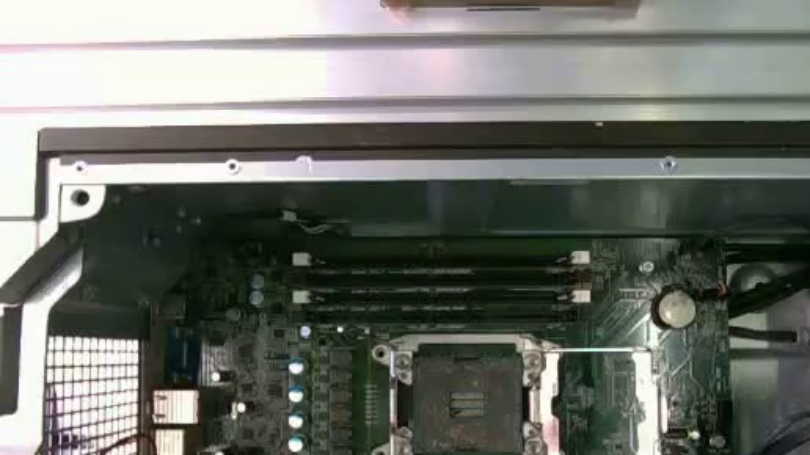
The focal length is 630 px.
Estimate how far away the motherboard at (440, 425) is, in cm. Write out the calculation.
Physical span: about 28.5 cm
Edge pixels: (185, 424), (728, 428)
Span in pixels = sqrt((728 - 185)^2 + (428 - 424)^2) = 543 px
Depth = focal length * physical span / span in pixels = 630 * 28.5 / 543 = 33.1 cm
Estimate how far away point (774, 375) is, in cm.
35.0
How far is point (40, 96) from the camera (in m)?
0.37
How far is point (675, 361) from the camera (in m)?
0.34
